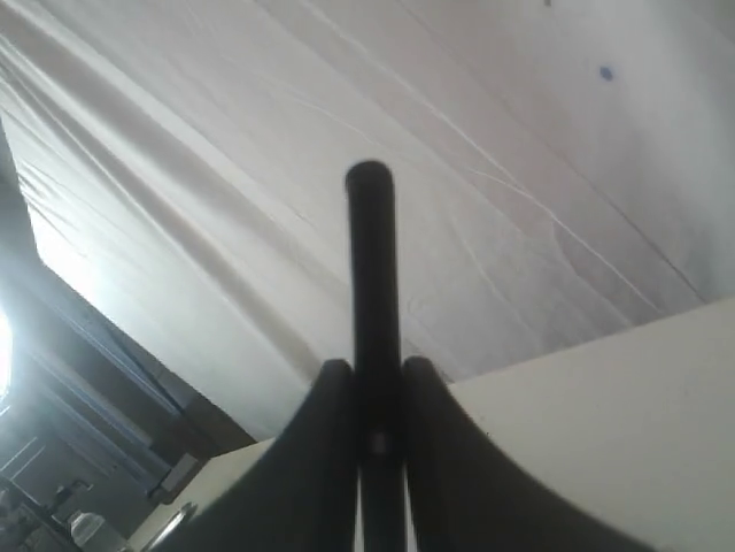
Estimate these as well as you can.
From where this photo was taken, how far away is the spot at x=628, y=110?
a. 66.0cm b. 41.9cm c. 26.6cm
b.
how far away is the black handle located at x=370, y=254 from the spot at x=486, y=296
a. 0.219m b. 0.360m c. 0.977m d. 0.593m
d.
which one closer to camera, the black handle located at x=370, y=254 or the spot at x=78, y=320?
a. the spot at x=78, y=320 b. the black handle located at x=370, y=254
b.
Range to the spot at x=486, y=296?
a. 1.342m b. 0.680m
b.
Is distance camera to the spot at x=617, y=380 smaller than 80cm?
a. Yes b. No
a.
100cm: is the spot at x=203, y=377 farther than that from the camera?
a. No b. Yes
b.
